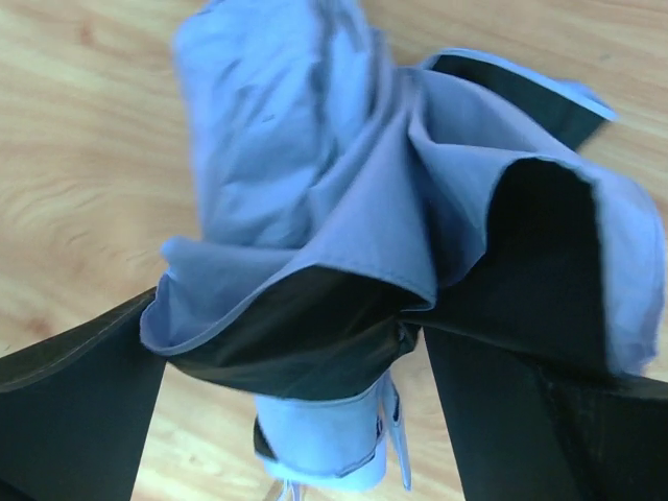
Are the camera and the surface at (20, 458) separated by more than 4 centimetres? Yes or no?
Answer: Yes
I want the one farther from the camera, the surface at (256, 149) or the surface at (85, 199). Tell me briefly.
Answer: Looks like the surface at (85, 199).
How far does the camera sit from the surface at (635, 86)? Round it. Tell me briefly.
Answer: Looks like 16 centimetres.
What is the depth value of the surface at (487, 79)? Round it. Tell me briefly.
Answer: 16 centimetres.
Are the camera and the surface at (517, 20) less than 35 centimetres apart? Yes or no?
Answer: Yes
